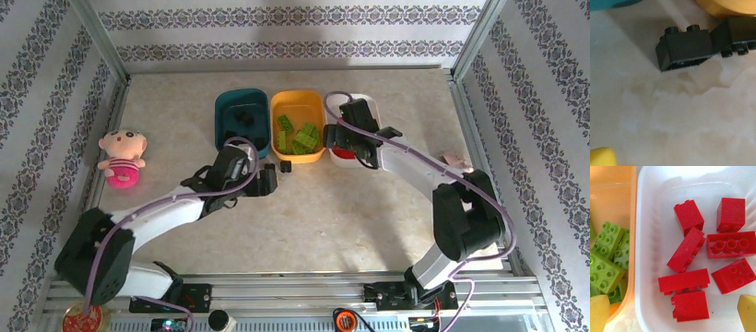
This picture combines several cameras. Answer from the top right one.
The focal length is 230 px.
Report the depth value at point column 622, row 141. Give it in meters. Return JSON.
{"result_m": 0.160}

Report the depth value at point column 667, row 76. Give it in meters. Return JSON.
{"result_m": 0.175}

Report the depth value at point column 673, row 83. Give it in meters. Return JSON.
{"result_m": 0.175}

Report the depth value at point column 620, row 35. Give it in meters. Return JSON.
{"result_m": 0.171}

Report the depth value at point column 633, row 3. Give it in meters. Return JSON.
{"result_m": 0.166}

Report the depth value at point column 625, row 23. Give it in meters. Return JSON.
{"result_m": 0.173}

